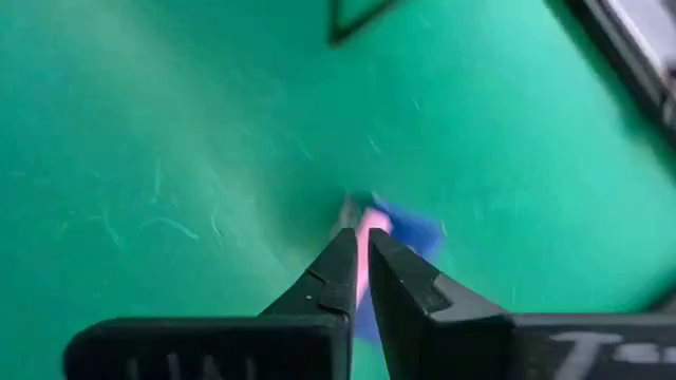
real distance the spot at (350, 163) to the spot at (638, 217)	27.6 cm
real distance the spot at (282, 304) to the spot at (43, 221)	32.4 cm
real distance the spot at (511, 118) to the spot at (172, 168)	30.4 cm
less depth (the spot at (172, 168) vs the spot at (282, 304))	the spot at (282, 304)
range to the spot at (43, 221)	28.5 cm
